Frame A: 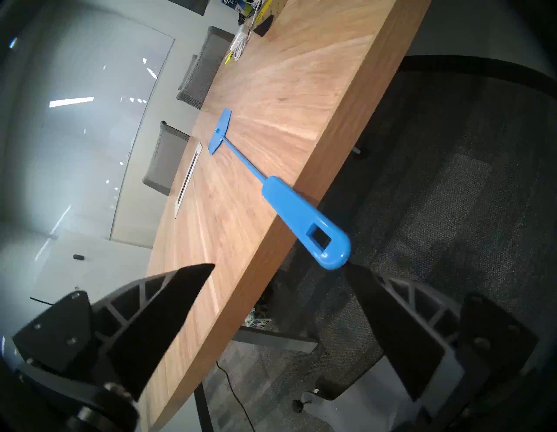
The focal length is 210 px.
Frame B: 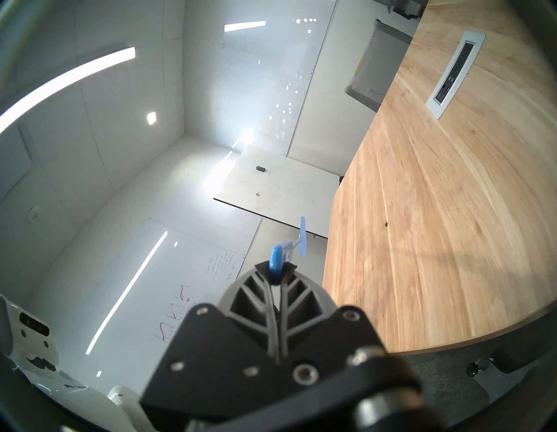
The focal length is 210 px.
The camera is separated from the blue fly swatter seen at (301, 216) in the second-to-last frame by 134 millimetres.
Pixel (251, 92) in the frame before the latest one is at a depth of 346 millimetres.
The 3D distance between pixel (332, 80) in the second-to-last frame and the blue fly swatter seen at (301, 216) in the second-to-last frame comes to 115 millimetres.
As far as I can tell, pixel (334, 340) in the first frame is 891 millimetres from the camera.
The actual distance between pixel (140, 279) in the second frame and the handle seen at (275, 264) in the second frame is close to 2321 millimetres.
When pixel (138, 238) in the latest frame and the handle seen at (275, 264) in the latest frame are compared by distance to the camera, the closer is the handle seen at (275, 264) in the latest frame.
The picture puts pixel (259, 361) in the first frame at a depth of 1279 millimetres.
